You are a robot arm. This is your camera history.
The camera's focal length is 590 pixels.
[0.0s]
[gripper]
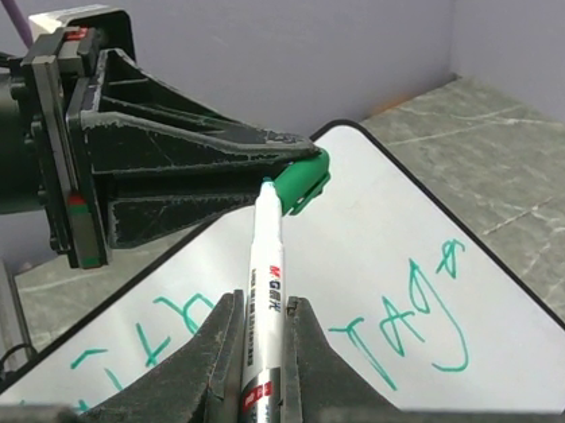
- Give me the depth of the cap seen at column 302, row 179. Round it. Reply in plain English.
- Along the camera's viewing axis, the cap seen at column 302, row 179 is 0.21m out.
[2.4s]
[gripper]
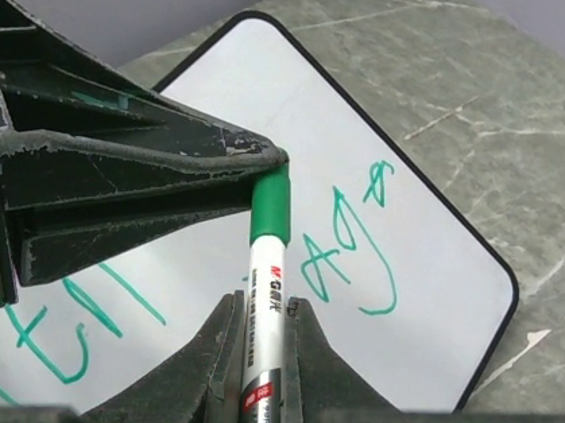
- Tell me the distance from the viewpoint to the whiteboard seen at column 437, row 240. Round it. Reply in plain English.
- Measured from the camera, the whiteboard seen at column 437, row 240 is 0.43m away.
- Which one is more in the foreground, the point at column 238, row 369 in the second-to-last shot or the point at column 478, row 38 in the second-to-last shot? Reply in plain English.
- Between the point at column 238, row 369 in the second-to-last shot and the point at column 478, row 38 in the second-to-last shot, the one more in the foreground is the point at column 238, row 369 in the second-to-last shot.
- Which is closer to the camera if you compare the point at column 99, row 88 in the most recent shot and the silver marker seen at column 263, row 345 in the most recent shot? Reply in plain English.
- Comparing how far the point at column 99, row 88 in the most recent shot and the silver marker seen at column 263, row 345 in the most recent shot are from the camera, the nearer is the silver marker seen at column 263, row 345 in the most recent shot.
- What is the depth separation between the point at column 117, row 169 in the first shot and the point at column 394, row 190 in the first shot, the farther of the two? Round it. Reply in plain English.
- Behind the point at column 117, row 169 in the first shot, at a greater camera distance, sits the point at column 394, row 190 in the first shot, by 0.28m.
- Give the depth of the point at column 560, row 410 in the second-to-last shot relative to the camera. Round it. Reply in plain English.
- The image puts the point at column 560, row 410 in the second-to-last shot at a depth of 0.44m.
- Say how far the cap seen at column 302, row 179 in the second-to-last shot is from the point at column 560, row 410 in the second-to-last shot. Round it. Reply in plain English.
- Going straight from the cap seen at column 302, row 179 in the second-to-last shot to the point at column 560, row 410 in the second-to-last shot covers 0.35m.
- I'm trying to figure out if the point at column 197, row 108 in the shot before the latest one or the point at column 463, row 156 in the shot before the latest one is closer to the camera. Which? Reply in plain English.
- Of the point at column 197, row 108 in the shot before the latest one and the point at column 463, row 156 in the shot before the latest one, the camera is closer to the point at column 197, row 108 in the shot before the latest one.
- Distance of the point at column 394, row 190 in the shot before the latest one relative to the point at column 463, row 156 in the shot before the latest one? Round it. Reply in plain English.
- The point at column 463, row 156 in the shot before the latest one and the point at column 394, row 190 in the shot before the latest one are 0.30m apart.
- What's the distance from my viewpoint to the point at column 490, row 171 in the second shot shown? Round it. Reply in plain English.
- The point at column 490, row 171 in the second shot shown lies at roughly 0.56m from the camera.
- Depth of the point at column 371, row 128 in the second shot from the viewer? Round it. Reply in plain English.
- The image puts the point at column 371, row 128 in the second shot at a depth of 0.43m.
